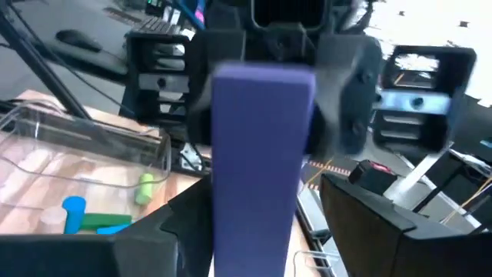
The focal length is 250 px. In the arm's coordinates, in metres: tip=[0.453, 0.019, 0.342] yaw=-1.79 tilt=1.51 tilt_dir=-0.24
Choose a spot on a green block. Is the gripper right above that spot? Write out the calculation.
Green block: pixel (96, 220)
Spot straight below the gripper: (273, 183)
Offset right in the image ≈ -0.144 m
Offset up in the image ≈ 0.223 m, after correcting for the viewing angle (in raw pixels, the point is below the landing spot)
Image right, in the arm's axes = (cos(yaw), sin(yaw)) = (cos(-1.79), sin(-1.79)) = (-0.217, -0.976)
Image up, in the arm's axes = (-sin(yaw), cos(yaw)) = (0.976, -0.217)
Move = offset right × image right + offset up × image up = -0.144 × (-0.217, -0.976) + 0.223 × (0.976, -0.217) = (0.249, 0.092) m
Target = tip + move = (0.453, 0.019) + (0.249, 0.092) = (0.702, 0.111) m
Length of the move = √(0.249² + 0.092²) = 0.265 m
Lined up (within 0.02 m)? 0.265 ≥ 0.02, so no
